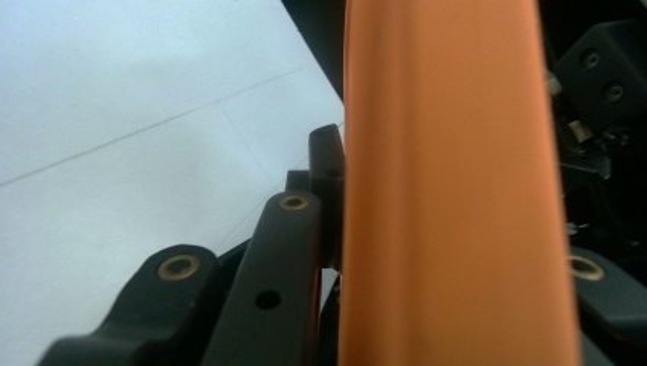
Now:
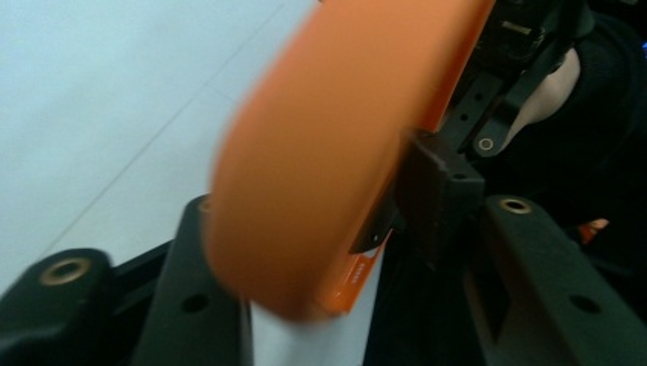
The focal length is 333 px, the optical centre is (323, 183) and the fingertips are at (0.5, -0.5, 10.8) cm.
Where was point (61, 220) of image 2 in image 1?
[20, 164]
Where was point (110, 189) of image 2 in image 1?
[89, 156]
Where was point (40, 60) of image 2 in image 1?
out of view
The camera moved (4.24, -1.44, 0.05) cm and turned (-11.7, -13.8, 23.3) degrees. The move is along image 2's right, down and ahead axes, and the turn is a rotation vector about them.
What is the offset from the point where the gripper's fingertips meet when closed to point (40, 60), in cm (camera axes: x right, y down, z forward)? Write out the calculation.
Same point in image 1: out of view, so can't triangulate
Estimated depth ≈ 22.8 cm
Right of the camera ≈ -19.6 cm
Down from the camera ≈ -8.5 cm
From the fingertips = (right, down, depth) - fingertips = (-19.6, -8.5, 22.8) - (0.5, -0.5, 10.8) = (-20.1, -8.0, 12.0) cm
Would closing now pinch that exact spot? no
